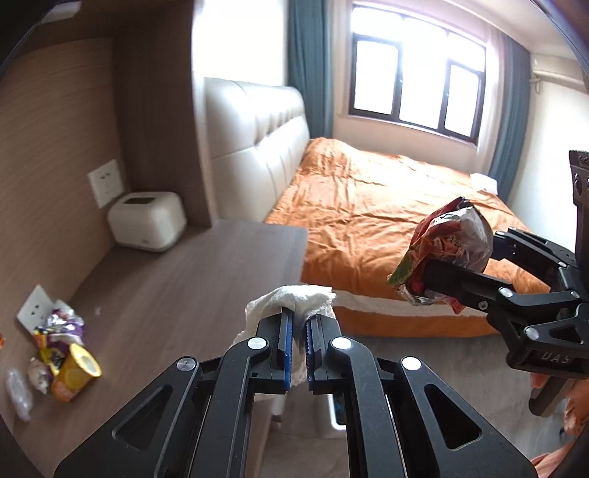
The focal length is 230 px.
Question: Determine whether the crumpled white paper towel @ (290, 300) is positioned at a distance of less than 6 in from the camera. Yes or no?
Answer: Yes

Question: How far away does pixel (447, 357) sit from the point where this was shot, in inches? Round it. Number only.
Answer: 37

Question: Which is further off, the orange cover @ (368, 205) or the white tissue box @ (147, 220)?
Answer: orange cover

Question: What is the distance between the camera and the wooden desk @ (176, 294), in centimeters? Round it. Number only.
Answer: 32

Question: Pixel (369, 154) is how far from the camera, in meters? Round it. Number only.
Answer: 1.88

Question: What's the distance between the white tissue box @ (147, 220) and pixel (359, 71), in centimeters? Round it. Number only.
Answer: 248

